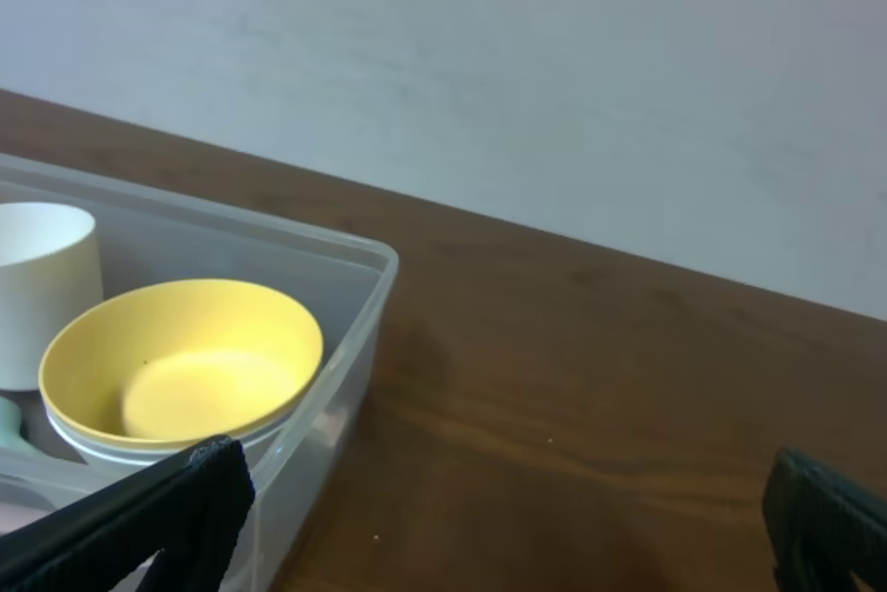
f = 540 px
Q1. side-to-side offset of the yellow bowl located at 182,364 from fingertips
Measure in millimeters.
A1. Measured left/right from the fingertips, the yellow bowl located at 182,364 sits 169 mm to the left.

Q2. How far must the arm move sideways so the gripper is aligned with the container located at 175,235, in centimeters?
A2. In the left-right direction, the container located at 175,235 is displaced from the claw by 19.1 cm to the left.

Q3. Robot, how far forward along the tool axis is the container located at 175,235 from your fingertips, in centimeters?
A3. The remaining forward travel before the fingers are even with the container located at 175,235 is 22.6 cm.

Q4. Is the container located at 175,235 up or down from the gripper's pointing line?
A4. In the gripper frame, the vertical direction toward the container located at 175,235 is down.

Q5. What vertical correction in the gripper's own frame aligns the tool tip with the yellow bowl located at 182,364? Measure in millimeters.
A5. The up/down offset of the yellow bowl located at 182,364 from the tool axis, in the gripper's frame, is 83 mm down.

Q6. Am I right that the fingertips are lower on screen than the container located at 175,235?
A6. Yes.

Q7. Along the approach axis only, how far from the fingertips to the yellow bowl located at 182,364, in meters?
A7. Counting only the direction the gripper points, the yellow bowl located at 182,364 is ahead of the jaw tips by 0.170 m.

